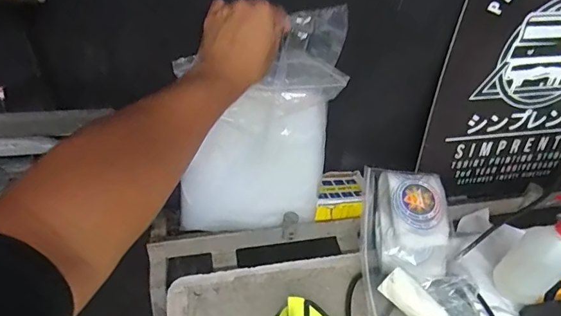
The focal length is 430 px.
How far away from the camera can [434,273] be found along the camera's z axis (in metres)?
0.667

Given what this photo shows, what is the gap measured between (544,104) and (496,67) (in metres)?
0.147

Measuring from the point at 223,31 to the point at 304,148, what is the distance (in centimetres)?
25.3

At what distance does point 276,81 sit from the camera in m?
0.557

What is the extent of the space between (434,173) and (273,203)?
31.5cm

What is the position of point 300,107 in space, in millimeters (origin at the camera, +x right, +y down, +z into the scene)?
(28, -70, 600)

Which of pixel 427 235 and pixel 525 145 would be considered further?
pixel 525 145

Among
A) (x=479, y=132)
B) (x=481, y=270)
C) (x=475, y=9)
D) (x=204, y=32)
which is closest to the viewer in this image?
(x=204, y=32)

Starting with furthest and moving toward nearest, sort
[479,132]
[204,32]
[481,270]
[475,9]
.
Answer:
[479,132] > [481,270] > [475,9] > [204,32]

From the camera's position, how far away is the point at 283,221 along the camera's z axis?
28.38 inches

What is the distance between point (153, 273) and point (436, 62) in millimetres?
569

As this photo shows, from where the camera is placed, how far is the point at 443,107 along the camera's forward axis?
72.6 centimetres

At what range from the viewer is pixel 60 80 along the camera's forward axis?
550 millimetres

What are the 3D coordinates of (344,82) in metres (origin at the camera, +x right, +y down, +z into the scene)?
(0.087, -0.103, 0.592)

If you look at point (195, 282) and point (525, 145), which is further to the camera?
point (525, 145)

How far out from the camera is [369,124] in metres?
0.756

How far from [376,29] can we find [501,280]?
0.426 metres

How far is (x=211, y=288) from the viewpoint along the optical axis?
66.1 cm

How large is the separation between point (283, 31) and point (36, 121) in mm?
317

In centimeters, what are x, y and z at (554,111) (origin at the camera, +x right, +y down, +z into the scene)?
(49.4, -8.5, 78.3)

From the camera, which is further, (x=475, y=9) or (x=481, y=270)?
(x=481, y=270)

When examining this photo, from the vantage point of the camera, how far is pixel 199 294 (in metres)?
0.654

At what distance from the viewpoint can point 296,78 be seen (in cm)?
56.2
